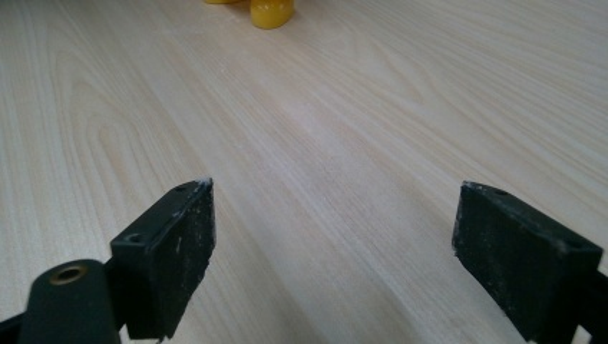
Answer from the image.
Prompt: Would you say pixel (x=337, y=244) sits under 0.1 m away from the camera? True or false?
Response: false

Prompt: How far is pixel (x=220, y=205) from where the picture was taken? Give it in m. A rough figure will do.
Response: I'd say 0.15 m.

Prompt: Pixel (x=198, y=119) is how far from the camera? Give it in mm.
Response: About 182 mm from the camera.

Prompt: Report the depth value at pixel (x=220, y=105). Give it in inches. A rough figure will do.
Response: I'd say 7 in.

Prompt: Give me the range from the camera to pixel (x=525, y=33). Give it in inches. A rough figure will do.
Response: It's 9 in away.

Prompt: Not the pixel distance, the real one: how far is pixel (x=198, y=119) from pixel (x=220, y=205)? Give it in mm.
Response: Close to 60 mm.

